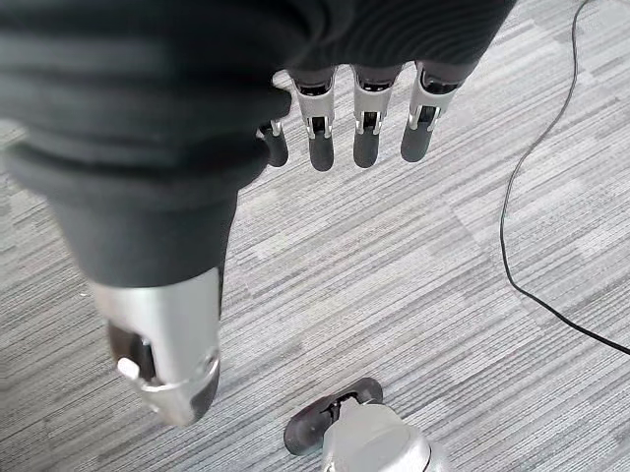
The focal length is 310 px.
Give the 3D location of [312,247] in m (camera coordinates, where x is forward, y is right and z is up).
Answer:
(0.583, 0.023, 0.007)

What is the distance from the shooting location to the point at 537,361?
51.4 cm

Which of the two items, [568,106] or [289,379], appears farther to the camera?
[568,106]

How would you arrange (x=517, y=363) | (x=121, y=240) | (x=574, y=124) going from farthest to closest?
(x=574, y=124) → (x=517, y=363) → (x=121, y=240)

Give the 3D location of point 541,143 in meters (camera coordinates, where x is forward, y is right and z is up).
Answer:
(0.607, 0.472, 0.211)

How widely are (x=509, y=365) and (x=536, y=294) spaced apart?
132mm

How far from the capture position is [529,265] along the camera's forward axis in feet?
1.806

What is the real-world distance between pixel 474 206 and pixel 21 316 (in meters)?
0.876

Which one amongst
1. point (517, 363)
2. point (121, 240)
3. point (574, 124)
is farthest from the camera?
point (574, 124)

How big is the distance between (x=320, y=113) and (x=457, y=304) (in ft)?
1.634

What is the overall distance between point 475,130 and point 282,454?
69.6 centimetres

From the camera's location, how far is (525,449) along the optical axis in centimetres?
48.8

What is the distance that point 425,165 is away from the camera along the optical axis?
61.2cm

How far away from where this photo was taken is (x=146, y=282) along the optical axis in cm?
6.6

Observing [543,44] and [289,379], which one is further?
[543,44]

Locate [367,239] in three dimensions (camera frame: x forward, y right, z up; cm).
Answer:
(58.0, 12.6, 2.2)

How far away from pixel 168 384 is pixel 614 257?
75.1 centimetres

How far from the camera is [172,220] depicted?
6.1cm

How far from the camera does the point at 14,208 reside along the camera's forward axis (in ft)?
2.144

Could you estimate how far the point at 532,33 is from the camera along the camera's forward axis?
26.82 inches

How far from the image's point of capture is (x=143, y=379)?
0.077 meters

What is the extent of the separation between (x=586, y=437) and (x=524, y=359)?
144 mm
